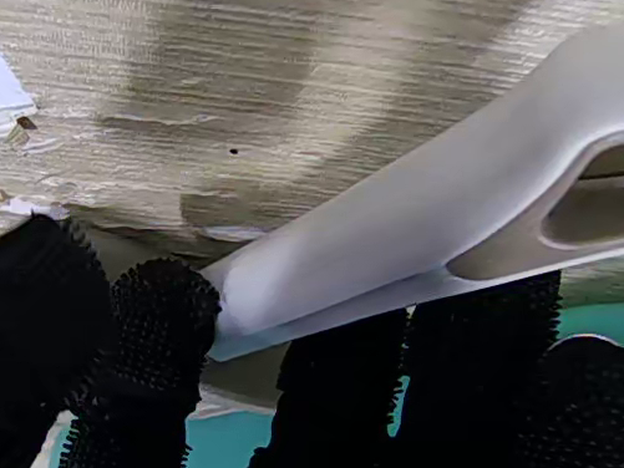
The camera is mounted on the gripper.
- With pixel (197, 80) as zero, what's the depth of pixel (16, 204)?
- Pixel (16, 204) is farther by 2.6 cm.
- Can you measure pixel (279, 125) to pixel (315, 130)?
- roughly 0.6 cm
- I need to know: is pixel (349, 177) nearer the camera than pixel (460, 0) is?
- nope
- How far away does pixel (315, 130) sit from the point where this was shot?
- I'd estimate 10.9 cm.
- How far into the scene is pixel (6, 46), counting from the camera?
- The depth is 9.3 cm.
- Can you tell how far pixel (279, 125) is from the camera?
- Roughly 10.8 cm.
